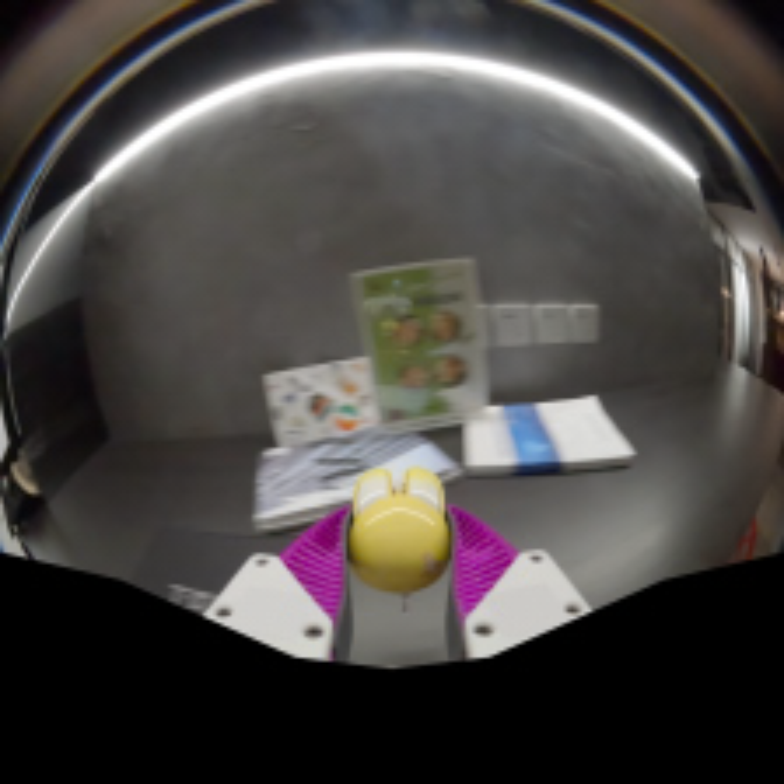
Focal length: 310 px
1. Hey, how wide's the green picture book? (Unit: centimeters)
21.4 centimeters
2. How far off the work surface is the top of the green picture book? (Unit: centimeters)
30.8 centimeters
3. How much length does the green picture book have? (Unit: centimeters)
31.1 centimeters
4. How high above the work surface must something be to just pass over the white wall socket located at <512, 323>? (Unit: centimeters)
23.1 centimeters
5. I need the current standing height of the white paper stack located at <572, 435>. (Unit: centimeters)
3.3 centimeters
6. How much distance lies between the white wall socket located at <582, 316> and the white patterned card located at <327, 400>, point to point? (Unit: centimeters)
62.0 centimeters
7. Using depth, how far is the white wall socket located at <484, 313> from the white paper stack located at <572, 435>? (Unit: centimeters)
30.5 centimeters
